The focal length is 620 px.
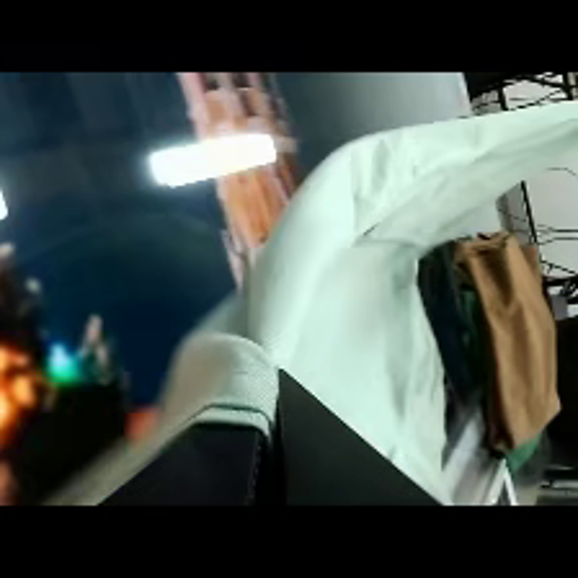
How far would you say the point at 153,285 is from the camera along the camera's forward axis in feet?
1.35

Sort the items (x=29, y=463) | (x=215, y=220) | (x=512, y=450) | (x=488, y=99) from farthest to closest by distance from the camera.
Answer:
1. (x=488, y=99)
2. (x=512, y=450)
3. (x=215, y=220)
4. (x=29, y=463)

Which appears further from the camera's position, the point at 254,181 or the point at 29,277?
the point at 254,181

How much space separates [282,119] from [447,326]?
42.4 centimetres

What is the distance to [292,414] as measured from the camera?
137 mm

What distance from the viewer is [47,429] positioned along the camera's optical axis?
335 millimetres

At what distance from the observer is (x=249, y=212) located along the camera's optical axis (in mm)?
510

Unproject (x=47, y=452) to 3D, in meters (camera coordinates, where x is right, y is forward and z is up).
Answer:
(-0.119, 0.332, -0.083)

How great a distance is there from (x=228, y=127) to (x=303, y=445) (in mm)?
418

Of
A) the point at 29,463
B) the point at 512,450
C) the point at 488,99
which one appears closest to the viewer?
the point at 29,463

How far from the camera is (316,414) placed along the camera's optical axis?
0.446 ft

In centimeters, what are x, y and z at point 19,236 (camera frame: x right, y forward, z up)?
(-13.6, 33.6, 3.4)

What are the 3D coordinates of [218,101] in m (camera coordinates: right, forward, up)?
(-0.041, 0.498, 0.159)

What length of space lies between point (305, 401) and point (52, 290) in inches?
9.66

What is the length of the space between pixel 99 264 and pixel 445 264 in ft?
2.04

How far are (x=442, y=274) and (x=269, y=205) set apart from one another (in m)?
0.42

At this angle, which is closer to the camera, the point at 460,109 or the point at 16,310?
the point at 16,310

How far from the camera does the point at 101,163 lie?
0.39 meters

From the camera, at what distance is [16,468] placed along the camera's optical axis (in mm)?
318

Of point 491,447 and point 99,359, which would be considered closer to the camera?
point 99,359

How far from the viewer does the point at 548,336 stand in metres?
1.01

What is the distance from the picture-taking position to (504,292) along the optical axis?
949 millimetres

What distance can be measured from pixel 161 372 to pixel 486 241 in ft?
2.38
